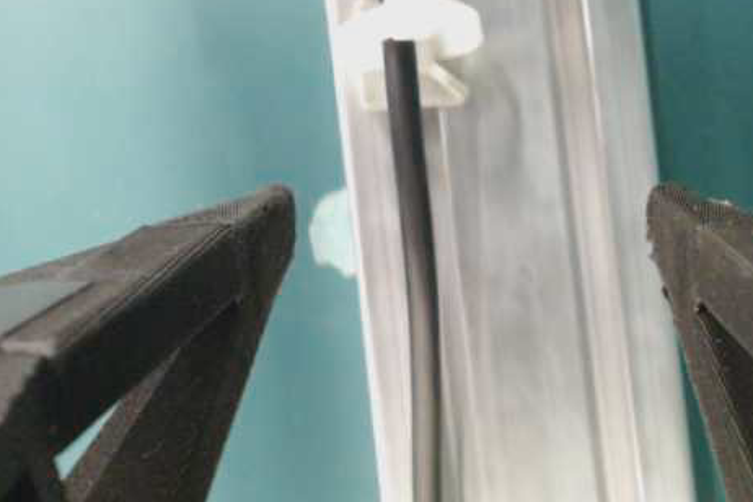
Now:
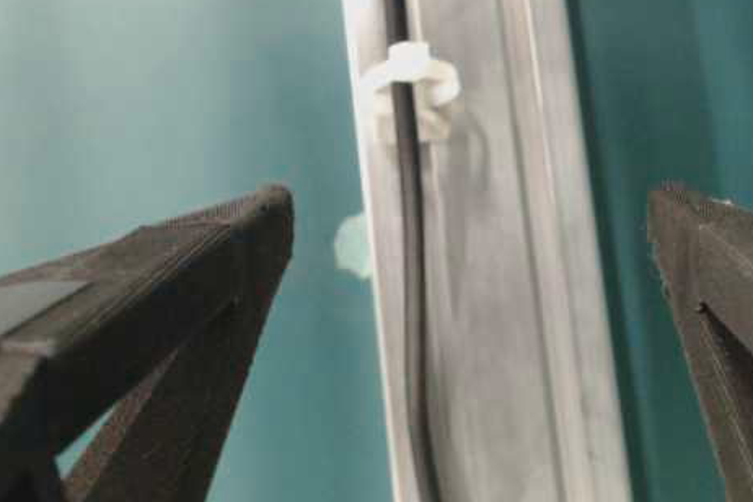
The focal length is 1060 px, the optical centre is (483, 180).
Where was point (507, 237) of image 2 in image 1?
[542, 235]
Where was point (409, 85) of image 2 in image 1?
[409, 44]
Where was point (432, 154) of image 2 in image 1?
[440, 120]
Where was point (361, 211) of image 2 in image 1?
[342, 187]
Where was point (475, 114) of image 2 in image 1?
[501, 67]
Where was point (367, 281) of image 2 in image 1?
[353, 279]
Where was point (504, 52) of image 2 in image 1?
out of view
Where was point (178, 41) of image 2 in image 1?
out of view
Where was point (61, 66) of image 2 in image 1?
out of view
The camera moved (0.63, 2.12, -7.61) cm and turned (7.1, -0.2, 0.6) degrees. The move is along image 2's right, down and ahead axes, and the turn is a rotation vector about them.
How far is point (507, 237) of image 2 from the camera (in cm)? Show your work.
Same point in image 1: (542, 235)
Lens distortion: small
Corrected for the turn = (542, 235) rotated by (-7.1, 0.2, -0.6) degrees = (548, 368)
Shift in y = 368 − 237 = 131 px
Pixels from centre = 368 − 180 = 188 px
Depth = (focal length × move down − pixels from centre × move ahead) ÷ shift = (1060 × 2.12 − 188 × (-7.61)) ÷ 131 = (2247.2 − (-1430.68)) ÷ 131 = 3677.88 ÷ 131 = 28.1 cm
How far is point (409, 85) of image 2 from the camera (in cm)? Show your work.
Same point in image 1: (409, 44)
Lens distortion: small
Corrected for the turn = (409, 44) rotated by (-7.1, 0.2, -0.6) degrees = (413, 177)
Shift in y = 177 − 85 = 92 px
Pixels from centre = 177 − 180 = -3 px
Depth = (focal length × move down − pixels from centre × move ahead) ÷ shift = (1060 × 2.12 − (-3) × (-7.61)) ÷ 92 = (2247.2 − 22.83) ÷ 92 = 2224.37 ÷ 92 = 24.2 cm
